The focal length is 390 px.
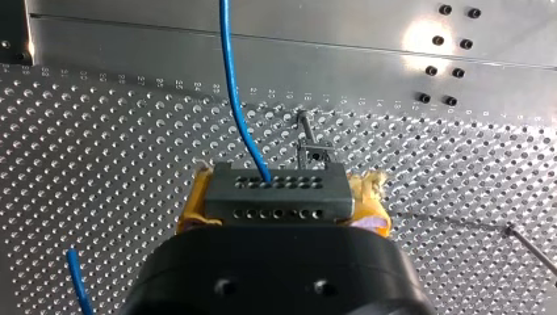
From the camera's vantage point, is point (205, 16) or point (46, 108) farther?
point (46, 108)

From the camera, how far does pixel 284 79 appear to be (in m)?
0.423

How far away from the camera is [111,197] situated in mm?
475

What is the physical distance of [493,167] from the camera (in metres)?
0.466

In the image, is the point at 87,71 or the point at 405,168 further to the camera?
the point at 405,168

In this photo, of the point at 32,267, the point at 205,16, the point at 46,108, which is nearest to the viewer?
the point at 205,16

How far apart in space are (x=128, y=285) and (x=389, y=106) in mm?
400

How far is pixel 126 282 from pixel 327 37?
1.302 ft

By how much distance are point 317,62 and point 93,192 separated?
0.300 m

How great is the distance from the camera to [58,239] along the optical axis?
0.491 metres

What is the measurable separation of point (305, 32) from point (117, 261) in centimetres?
36.5

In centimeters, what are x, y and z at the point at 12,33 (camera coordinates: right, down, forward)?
(-26.7, -13.0, 39.6)

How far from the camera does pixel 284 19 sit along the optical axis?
0.401 meters

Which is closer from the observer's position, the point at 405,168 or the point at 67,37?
the point at 67,37

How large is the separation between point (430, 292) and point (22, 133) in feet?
1.768

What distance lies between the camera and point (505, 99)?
1.429 feet

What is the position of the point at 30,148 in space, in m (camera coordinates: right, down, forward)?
(-0.279, -0.015, 0.447)

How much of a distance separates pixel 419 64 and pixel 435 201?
0.170 m

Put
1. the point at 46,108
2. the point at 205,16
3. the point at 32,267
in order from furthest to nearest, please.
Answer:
the point at 32,267 → the point at 46,108 → the point at 205,16

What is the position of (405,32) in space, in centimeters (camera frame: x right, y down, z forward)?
(13.2, -13.4, 40.7)

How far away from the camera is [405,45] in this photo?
0.412 m

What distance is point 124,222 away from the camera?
1.588 ft

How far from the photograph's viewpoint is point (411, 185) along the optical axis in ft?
1.552
